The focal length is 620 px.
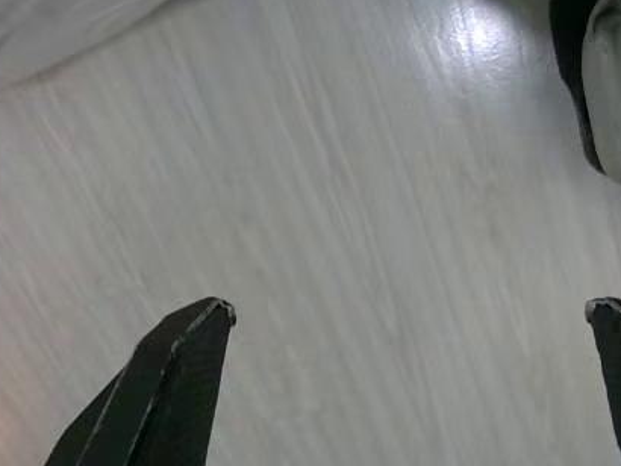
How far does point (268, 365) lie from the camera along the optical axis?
2.707ft

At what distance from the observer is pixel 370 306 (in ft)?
2.366

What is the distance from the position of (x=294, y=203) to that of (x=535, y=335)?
0.306 m

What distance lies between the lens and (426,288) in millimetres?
688

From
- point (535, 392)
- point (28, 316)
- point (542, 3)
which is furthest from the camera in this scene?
point (28, 316)

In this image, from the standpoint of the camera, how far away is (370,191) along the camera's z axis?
66.0cm

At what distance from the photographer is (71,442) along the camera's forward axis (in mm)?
76

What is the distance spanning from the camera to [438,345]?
0.714 m

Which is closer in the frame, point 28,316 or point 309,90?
point 309,90

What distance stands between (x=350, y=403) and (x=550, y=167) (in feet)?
1.279

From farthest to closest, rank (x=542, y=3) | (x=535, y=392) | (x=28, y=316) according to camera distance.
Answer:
(x=28, y=316), (x=535, y=392), (x=542, y=3)

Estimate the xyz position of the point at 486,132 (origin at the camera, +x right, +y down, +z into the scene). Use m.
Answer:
(0.175, -0.100, 0.602)

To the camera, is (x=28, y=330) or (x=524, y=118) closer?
(x=524, y=118)

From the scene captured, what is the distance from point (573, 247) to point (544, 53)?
20.1cm

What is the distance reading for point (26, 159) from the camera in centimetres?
79.2

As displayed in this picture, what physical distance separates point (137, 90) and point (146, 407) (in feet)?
2.196

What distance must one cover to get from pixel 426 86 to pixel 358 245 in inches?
7.52

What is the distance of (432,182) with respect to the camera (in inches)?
25.12

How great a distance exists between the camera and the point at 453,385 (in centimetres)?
73.0

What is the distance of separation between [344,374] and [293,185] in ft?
0.831

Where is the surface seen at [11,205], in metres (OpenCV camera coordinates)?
(-0.379, -0.036, 0.832)

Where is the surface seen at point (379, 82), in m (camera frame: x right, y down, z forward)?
(0.069, -0.149, 0.612)
